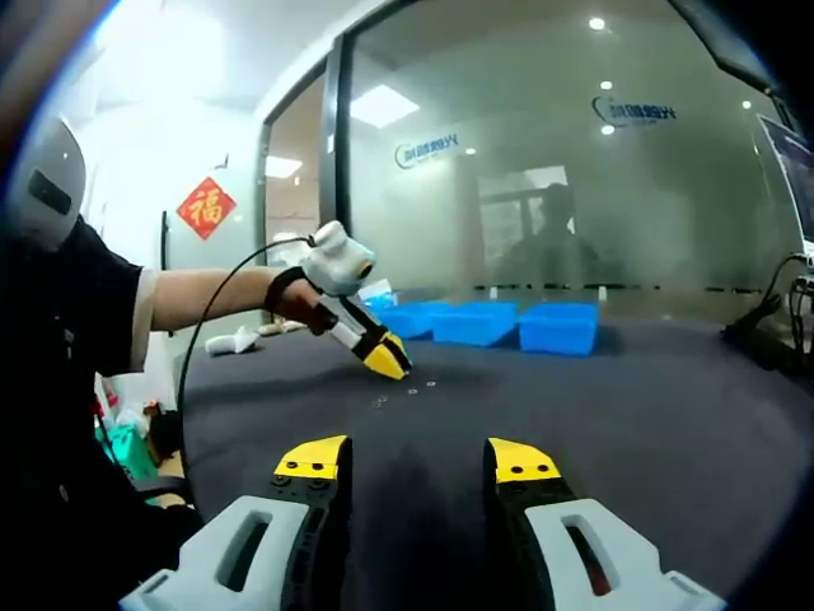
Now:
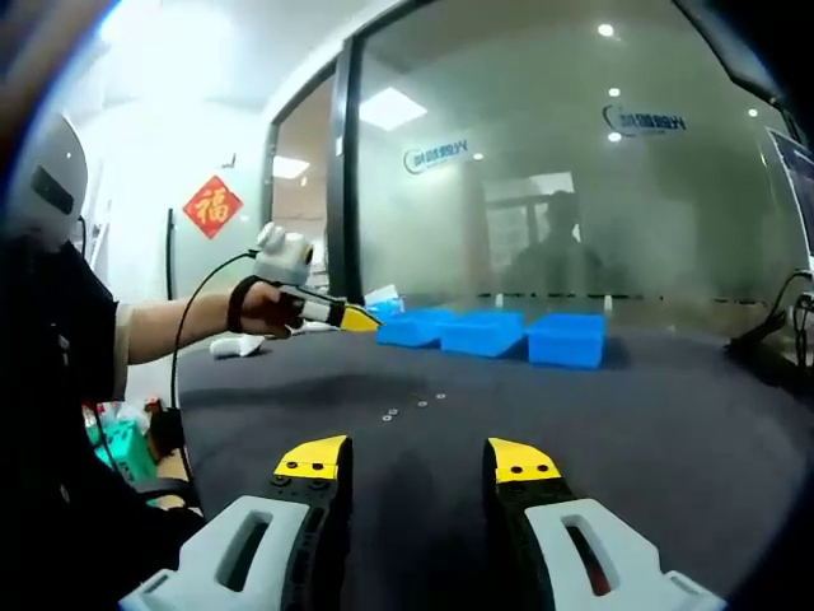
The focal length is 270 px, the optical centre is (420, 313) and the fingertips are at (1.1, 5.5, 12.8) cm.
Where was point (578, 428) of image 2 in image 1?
[571, 416]
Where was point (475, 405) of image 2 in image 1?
[468, 396]
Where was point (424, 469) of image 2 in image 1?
[421, 465]
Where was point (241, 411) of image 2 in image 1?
[239, 409]
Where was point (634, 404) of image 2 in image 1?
[628, 390]
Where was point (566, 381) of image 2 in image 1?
[559, 369]
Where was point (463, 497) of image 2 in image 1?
[460, 493]
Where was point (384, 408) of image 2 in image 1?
[375, 398]
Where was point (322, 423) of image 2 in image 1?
[320, 420]
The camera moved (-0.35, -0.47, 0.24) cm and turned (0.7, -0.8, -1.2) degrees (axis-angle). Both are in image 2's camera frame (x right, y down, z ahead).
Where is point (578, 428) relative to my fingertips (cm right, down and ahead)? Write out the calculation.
In image 1: (571, 416)
Lens distortion: too large to triangulate
Depth by eye ≈ 19.3 cm
Right of the camera ≈ 13.9 cm
Down from the camera ≈ 10.1 cm
From the fingertips = (right, down, depth) - fingertips = (13.9, 10.1, 19.3) - (1.1, 5.5, 12.8) = (12.8, 4.6, 6.5) cm
Between the fingers? no
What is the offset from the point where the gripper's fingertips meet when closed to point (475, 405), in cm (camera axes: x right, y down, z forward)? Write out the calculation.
In image 1: (468, 396)
Lens distortion: small
Corrected for the turn = (468, 396) rotated by (-0.7, 0.8, 1.2) degrees = (470, 401)
Parallax in x = 470 - 475 = -5 px, too small to triangulate
Depth by eye ≈ 26.8 cm
Right of the camera ≈ 5.7 cm
Down from the camera ≈ 9.6 cm
From the fingertips = (right, down, depth) - fingertips = (5.7, 9.6, 26.8) - (1.1, 5.5, 12.8) = (4.6, 4.1, 14.0) cm
Between the fingers? no
